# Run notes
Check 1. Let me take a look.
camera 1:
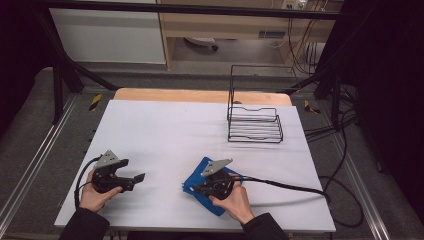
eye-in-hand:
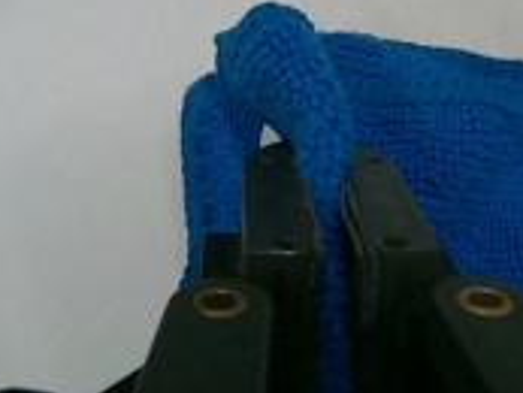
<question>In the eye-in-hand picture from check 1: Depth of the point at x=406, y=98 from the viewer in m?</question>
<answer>0.120 meters.</answer>
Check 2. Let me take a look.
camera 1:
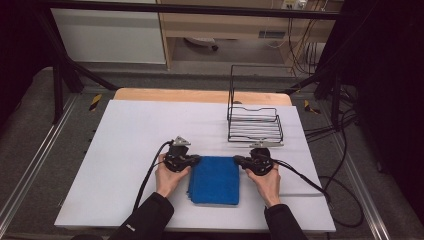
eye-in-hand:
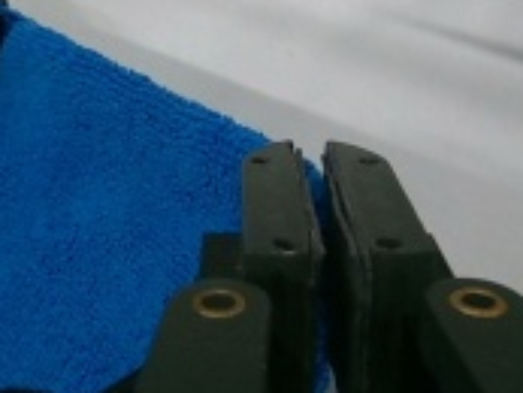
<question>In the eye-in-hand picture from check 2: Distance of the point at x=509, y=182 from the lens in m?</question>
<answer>0.145 meters.</answer>
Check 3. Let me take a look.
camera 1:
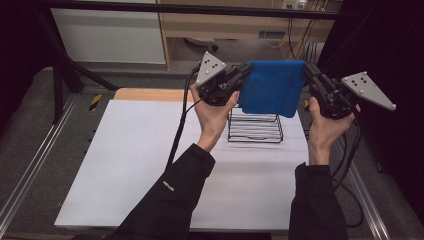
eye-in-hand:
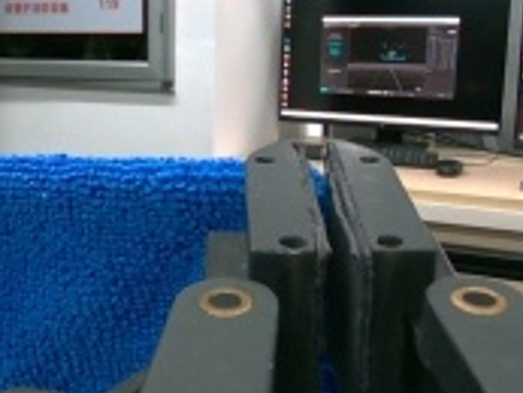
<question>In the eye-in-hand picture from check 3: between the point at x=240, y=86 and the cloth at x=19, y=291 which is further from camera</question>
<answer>The point at x=240, y=86.</answer>
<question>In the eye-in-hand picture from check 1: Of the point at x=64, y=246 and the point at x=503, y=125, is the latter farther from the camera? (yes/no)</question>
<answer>No.</answer>
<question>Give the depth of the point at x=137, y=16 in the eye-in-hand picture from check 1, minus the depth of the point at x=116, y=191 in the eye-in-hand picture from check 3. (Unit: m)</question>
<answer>0.033 meters.</answer>
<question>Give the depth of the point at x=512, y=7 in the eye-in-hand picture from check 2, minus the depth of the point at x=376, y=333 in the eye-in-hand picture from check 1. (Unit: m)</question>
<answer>0.091 meters.</answer>
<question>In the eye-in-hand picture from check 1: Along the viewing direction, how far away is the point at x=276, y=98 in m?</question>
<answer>0.101 meters.</answer>
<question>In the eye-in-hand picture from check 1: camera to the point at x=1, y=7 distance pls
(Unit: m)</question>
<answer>0.186 meters.</answer>
